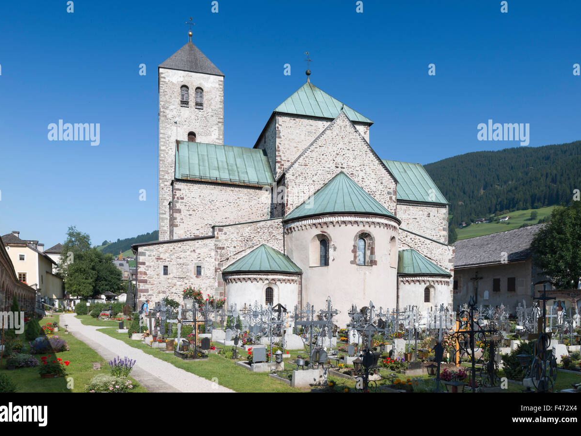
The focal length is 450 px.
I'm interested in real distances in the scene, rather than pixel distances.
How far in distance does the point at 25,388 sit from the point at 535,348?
46.5ft

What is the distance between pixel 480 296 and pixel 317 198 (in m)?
24.0

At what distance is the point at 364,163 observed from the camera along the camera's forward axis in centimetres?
3413

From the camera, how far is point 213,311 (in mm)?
27317

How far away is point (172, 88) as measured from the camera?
144ft

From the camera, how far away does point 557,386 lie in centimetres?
1416

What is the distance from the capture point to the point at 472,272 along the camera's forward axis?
1823 inches

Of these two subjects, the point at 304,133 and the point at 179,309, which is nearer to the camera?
the point at 179,309

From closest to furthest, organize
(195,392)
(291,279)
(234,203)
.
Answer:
(195,392)
(291,279)
(234,203)

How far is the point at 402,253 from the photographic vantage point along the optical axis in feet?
107

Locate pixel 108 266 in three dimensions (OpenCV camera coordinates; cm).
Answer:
(-3044, 816, 7463)

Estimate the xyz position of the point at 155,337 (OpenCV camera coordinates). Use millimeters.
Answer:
(-6862, 6085, 22726)

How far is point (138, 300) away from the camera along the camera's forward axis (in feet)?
94.9

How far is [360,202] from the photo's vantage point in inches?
1156

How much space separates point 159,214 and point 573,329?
110 ft

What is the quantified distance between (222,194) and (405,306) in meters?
15.9

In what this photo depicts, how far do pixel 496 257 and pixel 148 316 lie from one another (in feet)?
109

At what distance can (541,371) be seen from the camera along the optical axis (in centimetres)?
1154

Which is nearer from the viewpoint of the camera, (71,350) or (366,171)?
(71,350)

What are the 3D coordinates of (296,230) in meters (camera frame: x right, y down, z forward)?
(0.39, 0.84, 30.63)

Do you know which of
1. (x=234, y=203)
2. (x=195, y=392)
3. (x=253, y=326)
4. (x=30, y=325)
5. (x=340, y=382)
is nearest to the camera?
(x=195, y=392)

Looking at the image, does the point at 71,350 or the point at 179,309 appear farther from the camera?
the point at 179,309

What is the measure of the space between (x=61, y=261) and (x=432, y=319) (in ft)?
211
